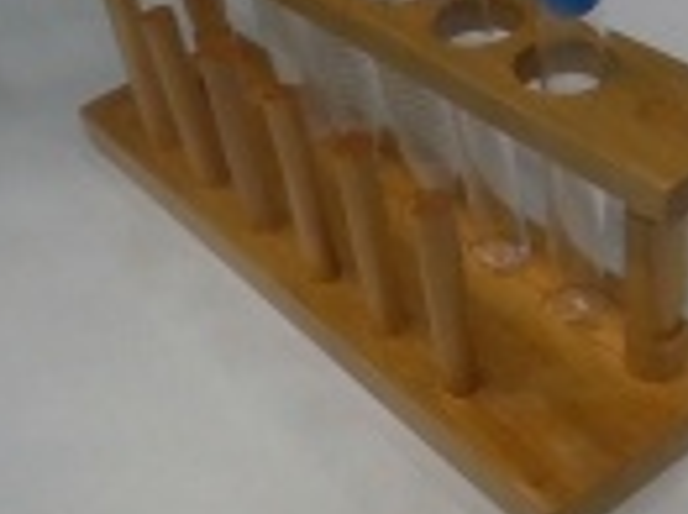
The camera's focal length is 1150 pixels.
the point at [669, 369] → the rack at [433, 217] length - 7.1 cm
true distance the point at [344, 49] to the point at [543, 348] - 9.8 cm
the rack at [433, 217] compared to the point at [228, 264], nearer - the rack at [433, 217]
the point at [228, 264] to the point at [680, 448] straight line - 15.0 cm
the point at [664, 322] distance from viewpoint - 25.9 cm
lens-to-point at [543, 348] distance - 28.4 cm
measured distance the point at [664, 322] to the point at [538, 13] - 7.5 cm
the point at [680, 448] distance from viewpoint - 26.5 cm
